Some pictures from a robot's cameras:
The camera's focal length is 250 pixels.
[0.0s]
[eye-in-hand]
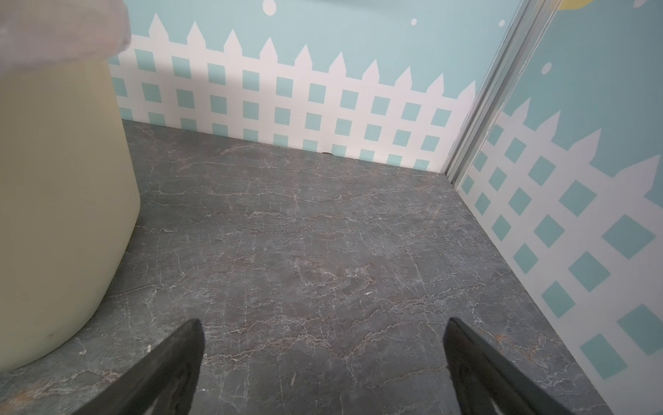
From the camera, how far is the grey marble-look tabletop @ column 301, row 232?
Around 29.8 cm.
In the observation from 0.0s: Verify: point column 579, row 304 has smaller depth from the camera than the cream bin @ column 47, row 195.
No.
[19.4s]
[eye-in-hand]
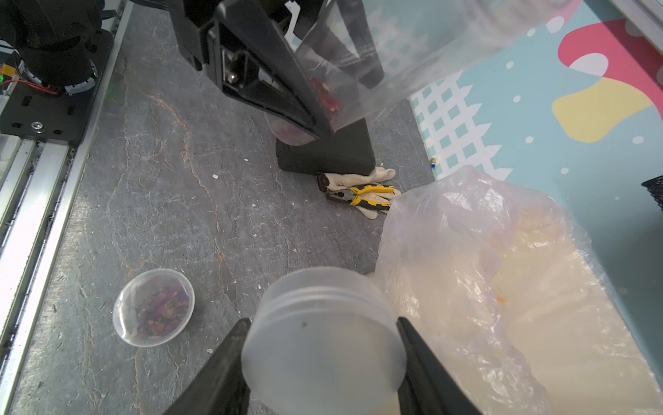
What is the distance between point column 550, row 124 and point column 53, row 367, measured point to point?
Around 83.3 cm.
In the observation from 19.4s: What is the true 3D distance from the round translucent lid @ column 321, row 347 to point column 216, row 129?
Around 42.2 cm.
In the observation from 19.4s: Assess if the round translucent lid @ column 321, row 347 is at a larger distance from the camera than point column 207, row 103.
No.
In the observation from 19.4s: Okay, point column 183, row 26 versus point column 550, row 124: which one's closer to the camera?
Point column 183, row 26.
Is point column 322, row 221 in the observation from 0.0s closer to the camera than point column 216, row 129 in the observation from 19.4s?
Yes.
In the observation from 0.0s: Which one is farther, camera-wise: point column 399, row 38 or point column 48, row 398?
Point column 399, row 38.
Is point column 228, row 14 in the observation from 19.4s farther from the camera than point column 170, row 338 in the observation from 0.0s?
Yes.
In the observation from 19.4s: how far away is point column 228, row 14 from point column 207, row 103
Around 37.1 cm.
